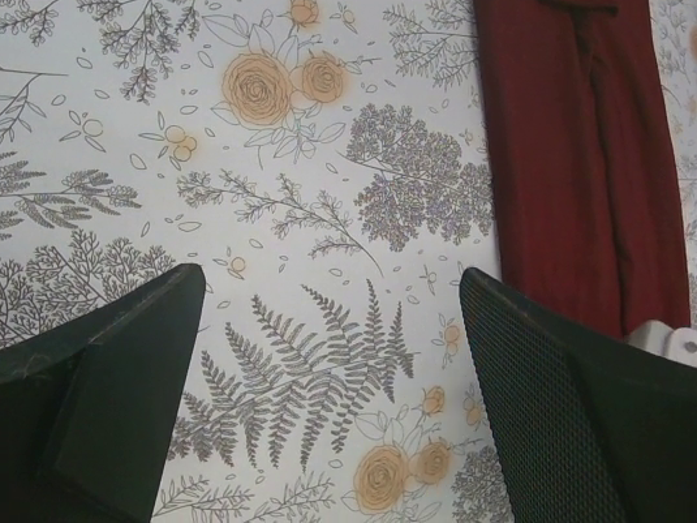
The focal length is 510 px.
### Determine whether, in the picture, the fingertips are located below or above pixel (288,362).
above

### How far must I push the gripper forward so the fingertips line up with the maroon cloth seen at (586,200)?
about 0.184 meters

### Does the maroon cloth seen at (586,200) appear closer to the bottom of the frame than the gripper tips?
no

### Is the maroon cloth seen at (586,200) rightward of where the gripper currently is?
yes

